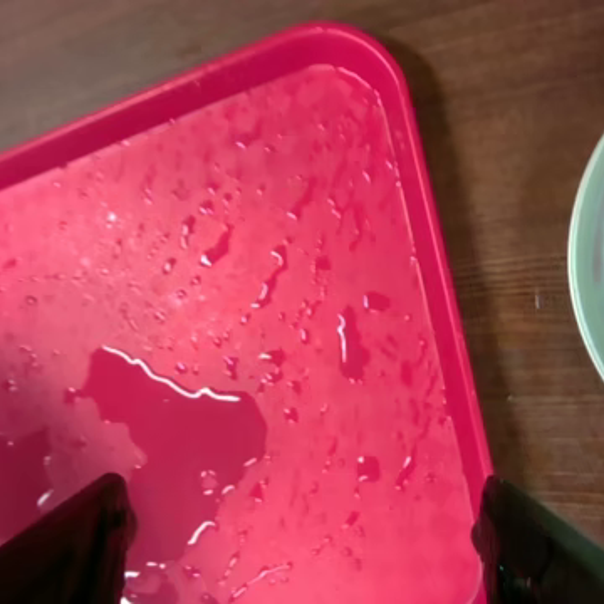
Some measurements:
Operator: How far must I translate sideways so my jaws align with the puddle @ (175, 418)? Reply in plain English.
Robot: From here, 71 millimeters left.
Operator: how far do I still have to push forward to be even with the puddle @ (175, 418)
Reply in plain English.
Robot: 171 millimeters or so.
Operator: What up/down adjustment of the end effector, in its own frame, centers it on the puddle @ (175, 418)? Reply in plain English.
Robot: Go 111 millimeters down.
